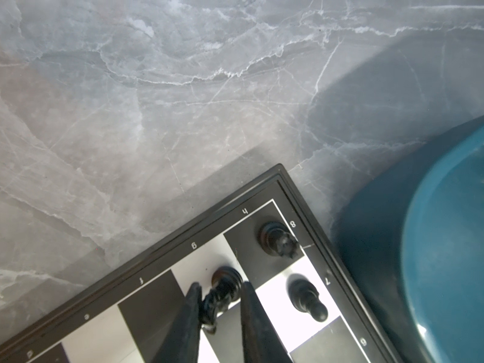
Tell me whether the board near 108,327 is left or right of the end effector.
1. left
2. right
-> 1
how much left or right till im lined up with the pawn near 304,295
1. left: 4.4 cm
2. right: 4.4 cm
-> 2
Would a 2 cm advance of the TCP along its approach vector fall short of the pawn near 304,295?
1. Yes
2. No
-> 2
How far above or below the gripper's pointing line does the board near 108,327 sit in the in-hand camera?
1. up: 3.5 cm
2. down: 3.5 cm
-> 2
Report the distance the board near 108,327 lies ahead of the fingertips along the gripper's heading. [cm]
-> 0.7 cm.
